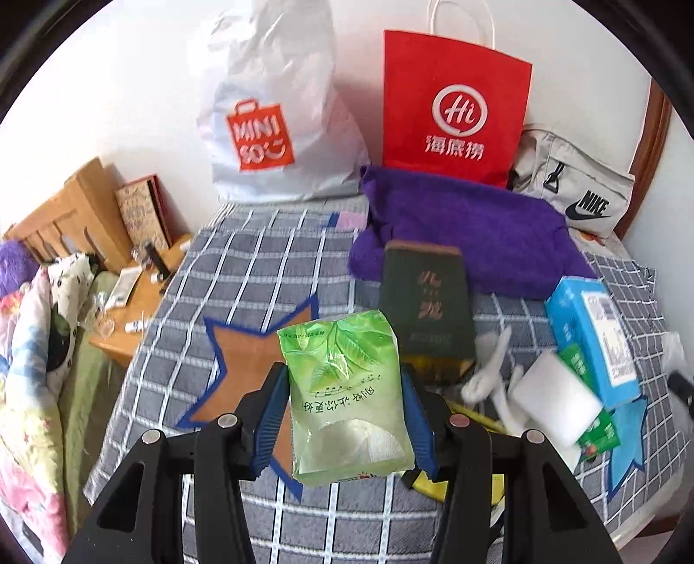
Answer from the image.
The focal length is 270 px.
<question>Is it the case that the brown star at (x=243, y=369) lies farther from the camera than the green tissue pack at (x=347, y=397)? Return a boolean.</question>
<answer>True</answer>
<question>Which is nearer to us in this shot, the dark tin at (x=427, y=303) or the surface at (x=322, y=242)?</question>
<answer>The dark tin at (x=427, y=303) is in front.</answer>
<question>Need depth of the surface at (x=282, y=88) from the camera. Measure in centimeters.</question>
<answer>Around 24.4 centimeters.</answer>
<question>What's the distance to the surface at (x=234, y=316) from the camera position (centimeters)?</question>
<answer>26.7 centimeters.</answer>
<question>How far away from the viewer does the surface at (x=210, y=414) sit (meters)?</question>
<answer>Close to 0.198 meters.</answer>
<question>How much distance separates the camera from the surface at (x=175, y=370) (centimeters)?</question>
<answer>I'd say 22.0 centimeters.</answer>
